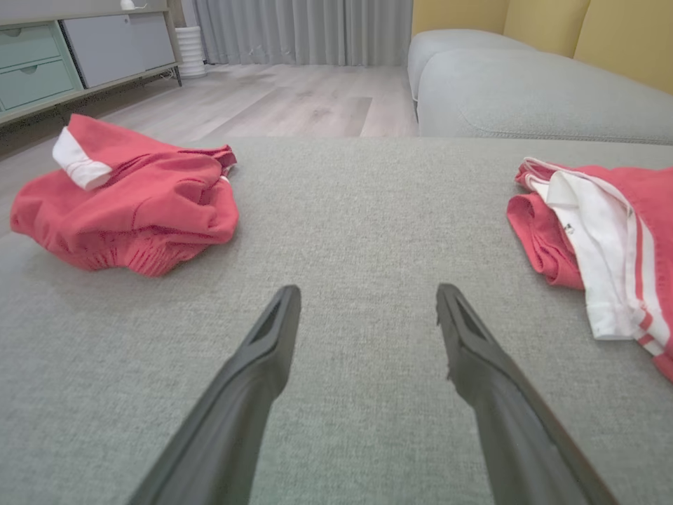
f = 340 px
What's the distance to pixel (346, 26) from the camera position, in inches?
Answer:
127.6 in
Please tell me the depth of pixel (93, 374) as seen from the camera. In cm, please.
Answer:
17.0 cm
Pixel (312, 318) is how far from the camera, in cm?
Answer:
18.2 cm
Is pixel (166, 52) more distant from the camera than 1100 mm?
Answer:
yes
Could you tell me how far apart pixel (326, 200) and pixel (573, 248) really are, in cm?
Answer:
17.3 cm
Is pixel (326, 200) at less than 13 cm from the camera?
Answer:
no
